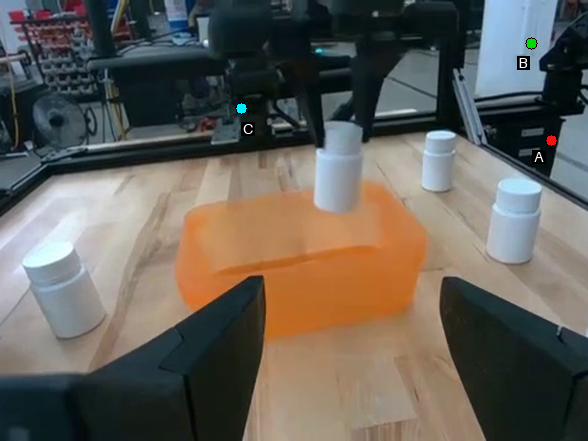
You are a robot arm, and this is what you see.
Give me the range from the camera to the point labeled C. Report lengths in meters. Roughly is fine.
0.71

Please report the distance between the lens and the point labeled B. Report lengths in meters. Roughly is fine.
2.93

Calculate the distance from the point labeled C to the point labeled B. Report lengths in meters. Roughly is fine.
3.15

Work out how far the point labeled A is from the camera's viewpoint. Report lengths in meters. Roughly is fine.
0.99

